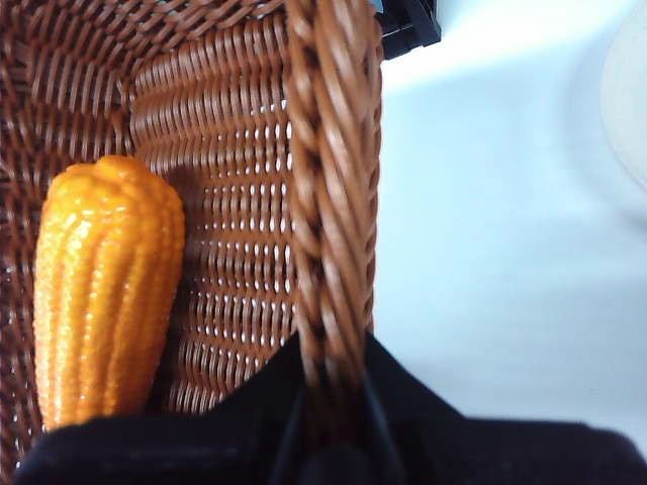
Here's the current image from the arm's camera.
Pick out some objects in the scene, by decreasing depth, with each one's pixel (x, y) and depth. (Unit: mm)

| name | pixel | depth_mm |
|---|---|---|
| black plastic part | [406, 25] | 387 |
| yellow corn cob | [110, 243] | 171 |

